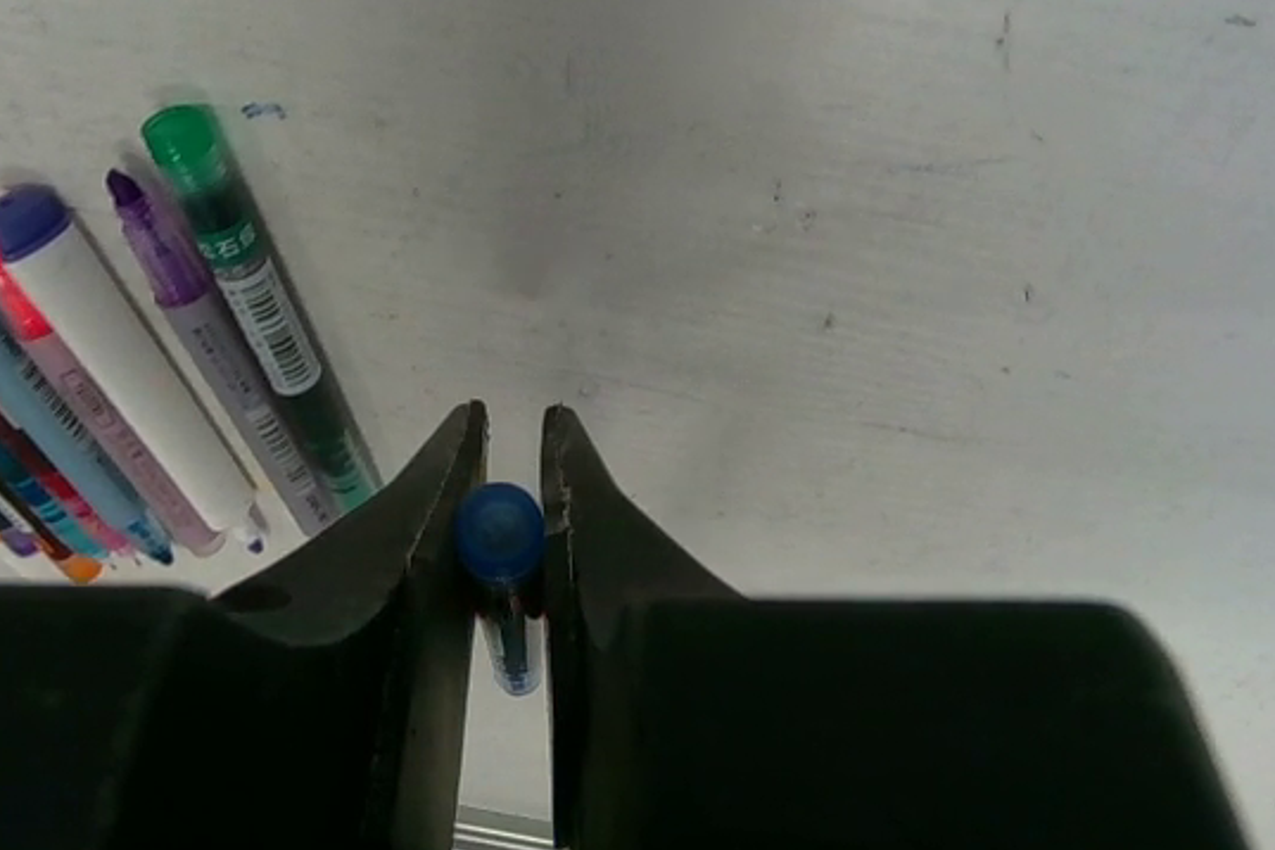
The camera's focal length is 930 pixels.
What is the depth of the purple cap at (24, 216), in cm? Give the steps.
True span: about 1.1 cm
Edge pixels: (7, 190), (44, 246)
Span in pixels = sqrt((44 - 7)^2 + (246 - 190)^2) = 67 px
Depth = focal length * true span / span in pixels = 930 * 1.1 / 67 = 15.3 cm
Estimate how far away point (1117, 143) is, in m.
0.12
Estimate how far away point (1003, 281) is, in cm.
14.3
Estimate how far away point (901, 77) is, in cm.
12.2
